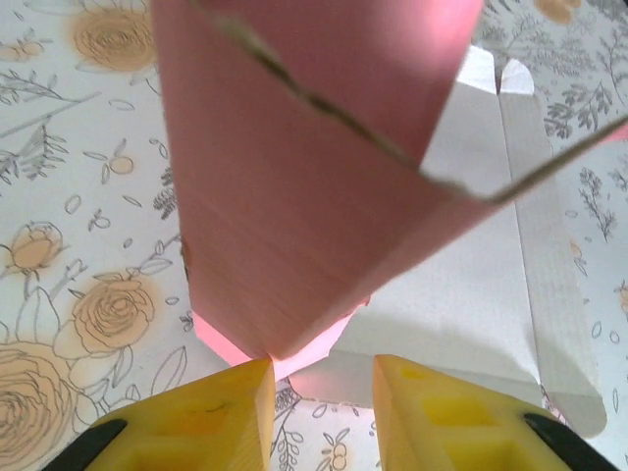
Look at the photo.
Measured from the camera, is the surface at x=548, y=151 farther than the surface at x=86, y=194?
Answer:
yes
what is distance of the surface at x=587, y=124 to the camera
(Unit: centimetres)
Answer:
28.1cm
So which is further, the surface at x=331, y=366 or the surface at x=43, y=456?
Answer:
the surface at x=331, y=366
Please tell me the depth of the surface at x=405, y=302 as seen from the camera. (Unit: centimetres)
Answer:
17.6cm
